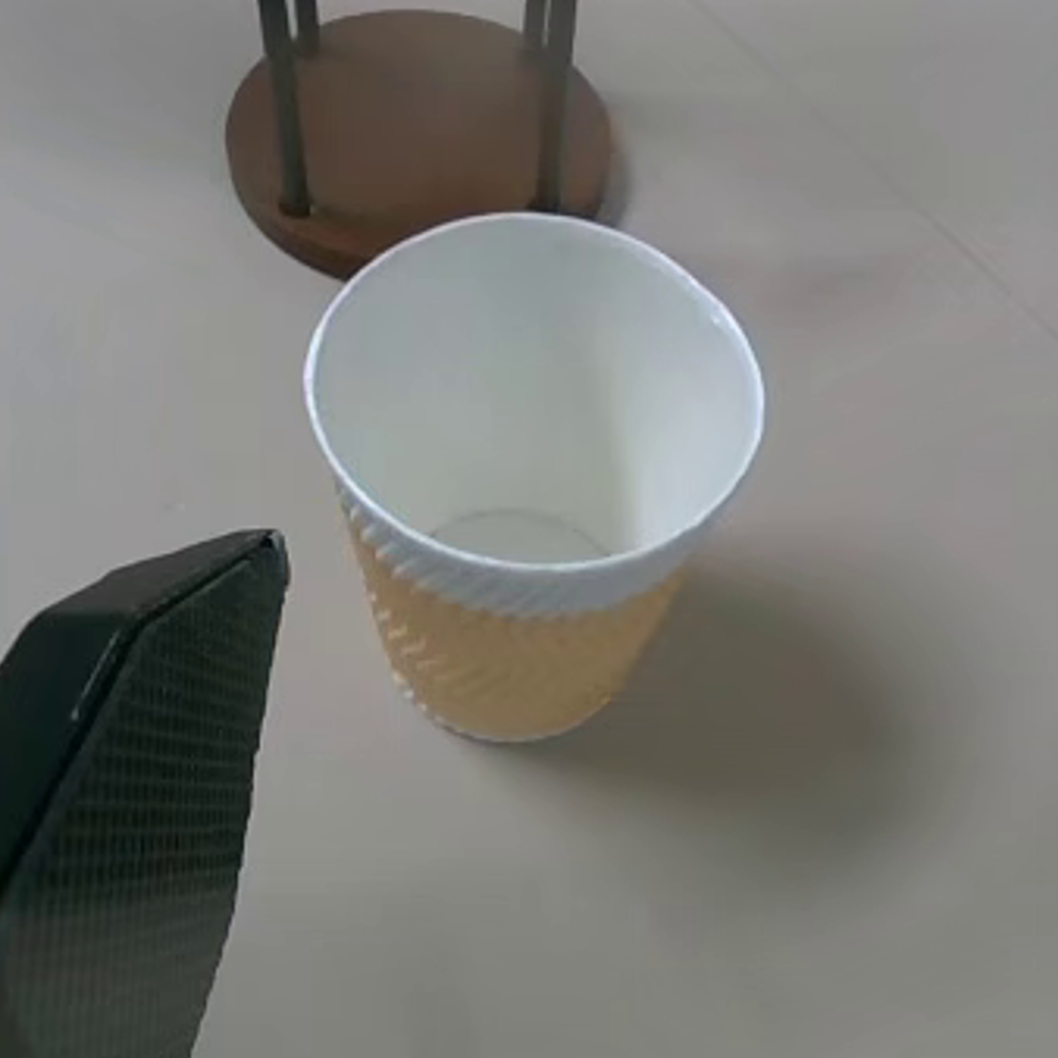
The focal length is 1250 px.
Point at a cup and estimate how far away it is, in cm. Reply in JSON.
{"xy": [536, 405], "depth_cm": 24.8}
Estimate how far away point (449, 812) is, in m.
0.24
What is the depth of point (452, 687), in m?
0.23
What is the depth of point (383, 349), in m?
0.22
